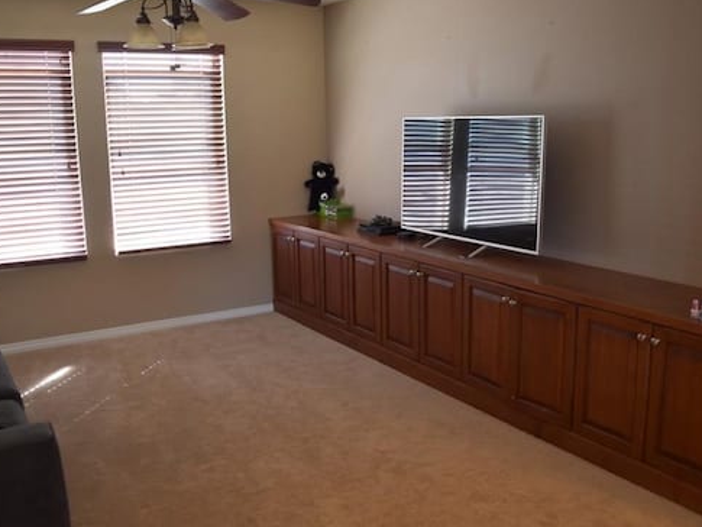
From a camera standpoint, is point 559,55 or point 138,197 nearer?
point 559,55

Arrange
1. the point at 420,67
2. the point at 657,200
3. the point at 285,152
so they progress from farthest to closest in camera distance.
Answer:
the point at 285,152 → the point at 420,67 → the point at 657,200

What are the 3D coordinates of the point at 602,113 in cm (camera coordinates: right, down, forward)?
(128, -76, 351)

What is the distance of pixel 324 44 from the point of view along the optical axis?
5723mm

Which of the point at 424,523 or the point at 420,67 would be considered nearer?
the point at 424,523

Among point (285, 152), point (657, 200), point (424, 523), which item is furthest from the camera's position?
point (285, 152)

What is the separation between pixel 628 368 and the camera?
2.93 metres

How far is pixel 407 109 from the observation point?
489cm

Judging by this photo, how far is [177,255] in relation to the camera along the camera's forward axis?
5.43 m

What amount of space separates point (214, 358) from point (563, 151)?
2.59 metres

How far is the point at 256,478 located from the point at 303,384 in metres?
1.12

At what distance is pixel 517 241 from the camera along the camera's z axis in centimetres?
367

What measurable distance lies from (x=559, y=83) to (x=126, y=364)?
320 cm

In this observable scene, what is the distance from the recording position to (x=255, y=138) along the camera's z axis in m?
5.56

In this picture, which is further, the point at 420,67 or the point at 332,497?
the point at 420,67

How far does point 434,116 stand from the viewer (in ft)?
15.0

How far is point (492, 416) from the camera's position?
12.1ft

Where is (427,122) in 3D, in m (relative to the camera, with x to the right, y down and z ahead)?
(0.47, -0.86, 4.25)

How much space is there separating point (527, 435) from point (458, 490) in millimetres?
662

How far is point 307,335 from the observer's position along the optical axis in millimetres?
5166

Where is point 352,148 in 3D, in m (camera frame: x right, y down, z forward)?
(0.01, -0.92, 5.56)

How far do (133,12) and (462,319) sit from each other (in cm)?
318

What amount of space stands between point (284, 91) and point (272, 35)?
1.44 ft
